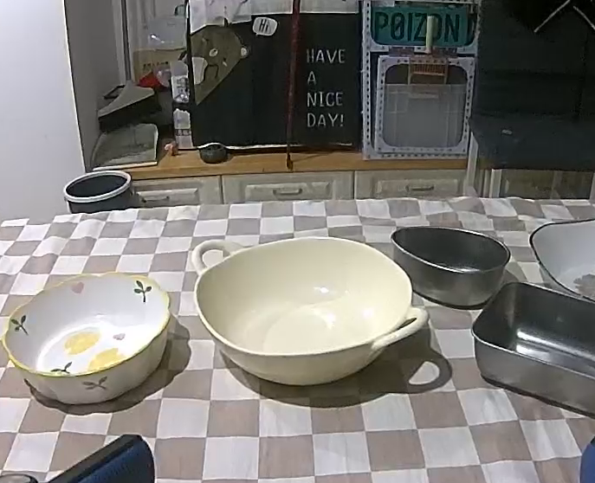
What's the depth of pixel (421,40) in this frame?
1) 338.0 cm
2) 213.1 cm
2
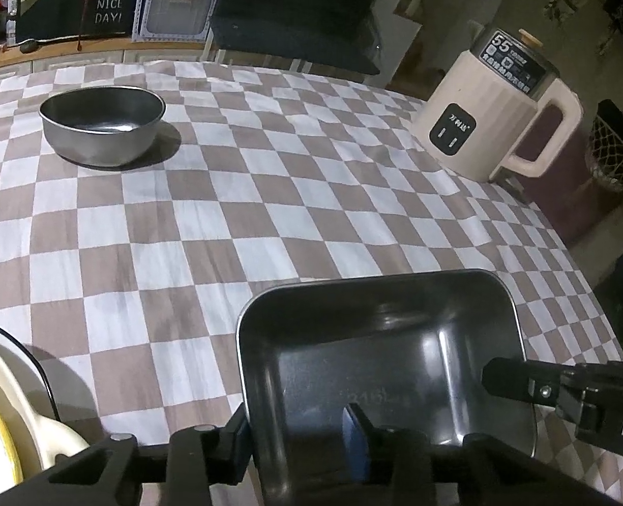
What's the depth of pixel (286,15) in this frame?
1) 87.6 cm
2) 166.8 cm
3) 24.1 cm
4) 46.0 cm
2
